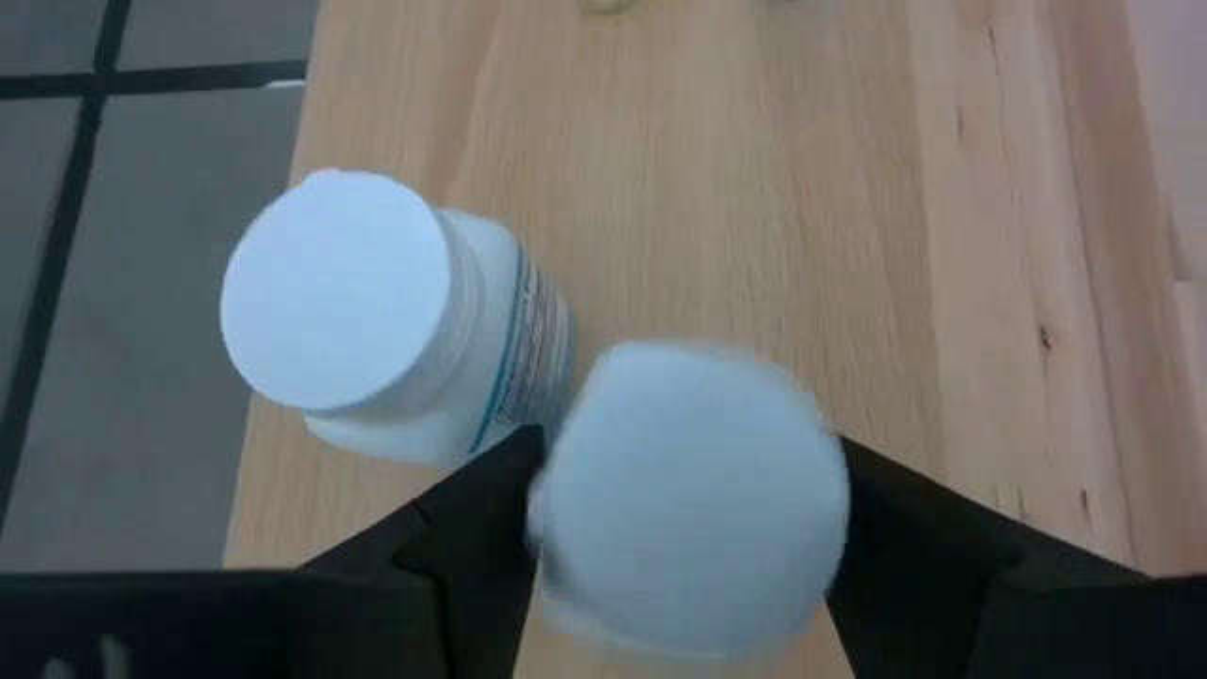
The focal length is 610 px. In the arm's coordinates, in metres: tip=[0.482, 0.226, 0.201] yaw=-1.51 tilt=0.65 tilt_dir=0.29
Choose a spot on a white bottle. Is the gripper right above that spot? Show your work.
White bottle: at (689, 502)
Going straight down, the gripper lands at: (665, 453)
Offset right in the picture ≈ 0.005 m
Offset up in the picture ≈ -0.009 m
Picture right, in the arm's axes = (cos(yaw), sin(yaw)) = (cos(-1.51), sin(-1.51)) = (0.061, -0.998)
Picture up, in the arm's axes = (-sin(yaw), cos(yaw)) = (0.998, 0.061)
Move = offset right × picture right + offset up × picture up = 0.005 × (0.061, -0.998) + (-0.009) × (0.998, 0.061) = (-0.009, -0.006) m
New position = tip + move = (0.482, 0.226) + (-0.009, -0.006) = (0.473, 0.220) m
Distance to move = √((-0.009)² + (-0.006)²) = 0.011 m
Lined up (within 0.02 m)? 0.011 < 0.02, so yes
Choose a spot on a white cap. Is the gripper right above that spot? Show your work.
White cap: at (342, 270)
Going straight down, the gripper lands at: (665, 453)
Offset right in the picture ≈ -0.047 m
Offset up in the picture ≈ 0.027 m
Picture right, in the arm's axes = (cos(yaw), sin(yaw)) = (cos(-1.51), sin(-1.51)) = (0.061, -0.998)
Picture up, in the arm's axes = (-sin(yaw), cos(yaw)) = (0.998, 0.061)
Move = offset right × picture right + offset up × picture up = -0.047 × (0.061, -0.998) + 0.027 × (0.998, 0.061) = (0.024, 0.049) m
New position = tip + move = (0.482, 0.226) + (0.024, 0.049) = (0.506, 0.275) m
Distance to move = √(0.024² + 0.049²) = 0.055 m
Lined up (within 0.02 m)? 0.055 ≥ 0.02, so no
